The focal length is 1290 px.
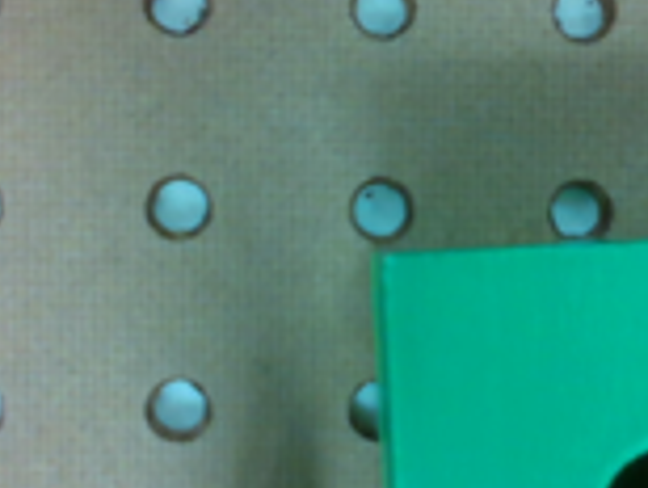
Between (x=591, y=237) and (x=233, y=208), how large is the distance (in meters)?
0.046

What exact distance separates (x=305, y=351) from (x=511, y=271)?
0.130 ft

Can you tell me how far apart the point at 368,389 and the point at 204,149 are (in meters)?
0.037

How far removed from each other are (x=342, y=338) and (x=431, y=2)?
44 mm

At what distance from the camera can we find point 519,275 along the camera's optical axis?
0.431 ft

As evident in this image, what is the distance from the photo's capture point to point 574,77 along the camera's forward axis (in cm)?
16.2

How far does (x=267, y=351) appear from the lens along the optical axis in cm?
16.3

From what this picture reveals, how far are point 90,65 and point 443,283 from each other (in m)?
0.057

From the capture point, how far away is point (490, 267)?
0.431 feet

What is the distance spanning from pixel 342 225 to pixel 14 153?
0.041 m

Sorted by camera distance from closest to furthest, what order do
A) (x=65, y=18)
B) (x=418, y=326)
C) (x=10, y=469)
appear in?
(x=10, y=469) → (x=418, y=326) → (x=65, y=18)

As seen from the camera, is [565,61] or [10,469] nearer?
[10,469]

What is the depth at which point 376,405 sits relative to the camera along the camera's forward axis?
0.164m

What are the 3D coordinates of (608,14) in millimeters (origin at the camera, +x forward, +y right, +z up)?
(163, 36, 29)

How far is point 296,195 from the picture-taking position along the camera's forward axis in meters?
0.162

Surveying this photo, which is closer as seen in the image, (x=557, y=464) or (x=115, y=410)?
(x=557, y=464)

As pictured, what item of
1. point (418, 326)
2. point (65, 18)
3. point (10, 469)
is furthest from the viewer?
point (65, 18)

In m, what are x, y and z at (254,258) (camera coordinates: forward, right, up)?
(0.162, -0.009, -0.002)

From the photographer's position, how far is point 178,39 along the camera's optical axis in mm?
161

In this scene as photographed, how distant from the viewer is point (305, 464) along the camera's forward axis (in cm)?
16.3

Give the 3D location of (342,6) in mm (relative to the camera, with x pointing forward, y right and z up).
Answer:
(161, 2, 30)

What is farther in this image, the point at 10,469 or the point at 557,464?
the point at 557,464

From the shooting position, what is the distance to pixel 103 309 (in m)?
0.162
